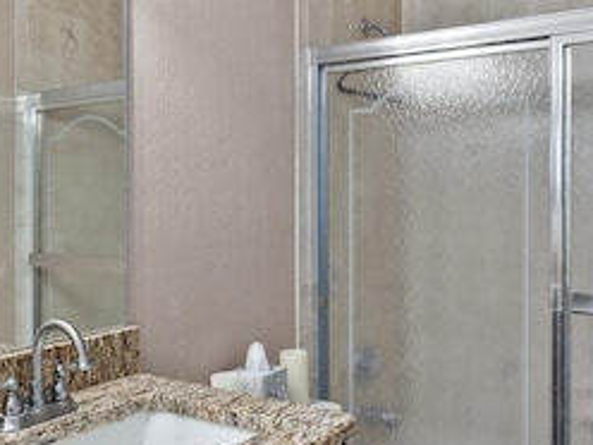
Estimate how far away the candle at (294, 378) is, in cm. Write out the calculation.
Endpoints: (293, 347), (296, 402)
Physical size: about 15.1 cm
Size in pixels = sqrt((296 - 293)^2 + (402 - 347)^2) = 55 px
Focal length: about 670 px
Distance = focal length * physical size / size in pixels = 670 * 15.1 / 55 = 183.9 cm
